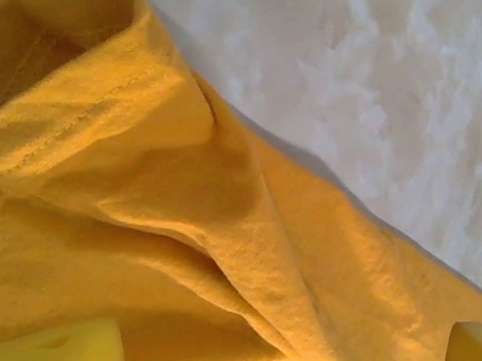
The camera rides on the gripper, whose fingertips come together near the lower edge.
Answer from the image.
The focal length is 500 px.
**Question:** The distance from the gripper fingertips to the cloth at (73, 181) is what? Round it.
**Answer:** 9 cm

